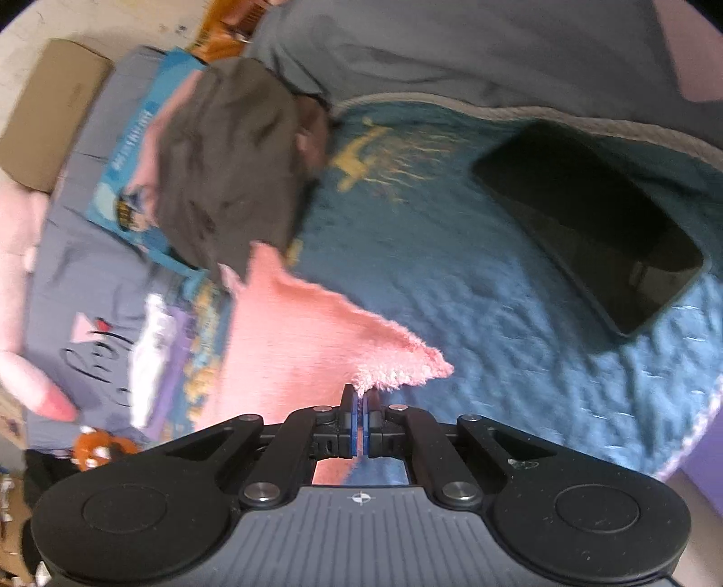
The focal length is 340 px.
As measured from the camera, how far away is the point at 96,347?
27.11 inches

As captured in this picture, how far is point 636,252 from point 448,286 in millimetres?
119

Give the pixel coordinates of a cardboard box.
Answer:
(50, 113)

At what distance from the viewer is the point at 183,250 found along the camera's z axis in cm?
51.9

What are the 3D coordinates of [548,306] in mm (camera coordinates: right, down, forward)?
(101, -4, 162)

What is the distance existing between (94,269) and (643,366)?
94.2 centimetres

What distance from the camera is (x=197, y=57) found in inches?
18.50

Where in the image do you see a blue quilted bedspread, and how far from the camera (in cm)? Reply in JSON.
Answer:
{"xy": [497, 289], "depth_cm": 18.6}

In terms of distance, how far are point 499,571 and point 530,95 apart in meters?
0.25

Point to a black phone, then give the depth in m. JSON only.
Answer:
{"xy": [592, 226], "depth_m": 0.148}

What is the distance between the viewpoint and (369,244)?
276 mm

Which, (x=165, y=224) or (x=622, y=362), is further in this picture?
(x=165, y=224)

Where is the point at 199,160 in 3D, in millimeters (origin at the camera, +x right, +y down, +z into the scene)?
(-243, -231, 421)

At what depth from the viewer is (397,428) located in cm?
9.6

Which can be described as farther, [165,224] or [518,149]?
[165,224]

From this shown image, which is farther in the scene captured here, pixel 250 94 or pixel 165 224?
pixel 165 224

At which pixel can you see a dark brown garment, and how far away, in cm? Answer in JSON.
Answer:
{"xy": [231, 167], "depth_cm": 39.4}

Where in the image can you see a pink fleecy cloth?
(298,334)

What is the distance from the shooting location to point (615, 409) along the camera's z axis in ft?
0.41

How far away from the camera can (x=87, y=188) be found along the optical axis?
540mm

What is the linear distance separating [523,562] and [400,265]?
222 mm

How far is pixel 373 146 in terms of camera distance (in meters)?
0.33
